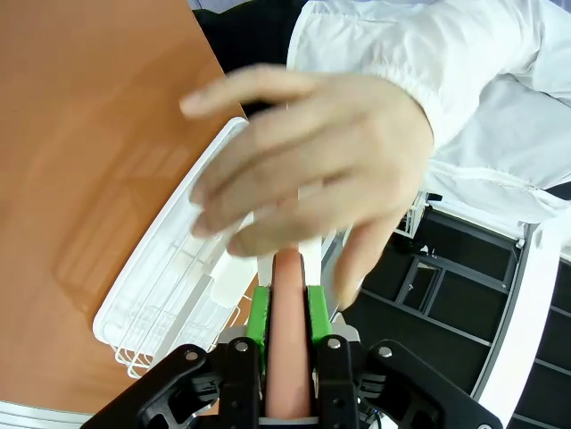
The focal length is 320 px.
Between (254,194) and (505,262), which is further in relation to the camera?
(505,262)

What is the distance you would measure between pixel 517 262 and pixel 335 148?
19.309ft

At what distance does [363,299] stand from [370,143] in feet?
16.538

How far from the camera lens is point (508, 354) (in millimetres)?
3716

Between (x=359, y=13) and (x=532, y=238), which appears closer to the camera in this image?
(x=359, y=13)

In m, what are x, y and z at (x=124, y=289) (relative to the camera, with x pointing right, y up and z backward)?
(-0.235, -0.102, -0.427)

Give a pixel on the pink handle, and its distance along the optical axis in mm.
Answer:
(287,358), 103 mm

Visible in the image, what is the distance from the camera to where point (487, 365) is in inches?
149.75

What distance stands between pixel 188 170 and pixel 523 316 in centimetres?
540.1

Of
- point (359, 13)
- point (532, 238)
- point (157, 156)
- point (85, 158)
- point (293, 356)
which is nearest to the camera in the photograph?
point (293, 356)

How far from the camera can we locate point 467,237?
4949mm

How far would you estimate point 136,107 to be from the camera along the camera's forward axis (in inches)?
14.08

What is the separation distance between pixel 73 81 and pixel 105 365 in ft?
1.386

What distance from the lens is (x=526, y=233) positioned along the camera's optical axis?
15.279ft

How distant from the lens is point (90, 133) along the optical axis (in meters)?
0.318

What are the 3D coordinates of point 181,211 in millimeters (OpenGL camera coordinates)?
(-158, 12, -479)

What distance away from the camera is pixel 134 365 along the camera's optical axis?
0.479 m

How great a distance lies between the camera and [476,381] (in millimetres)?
3767
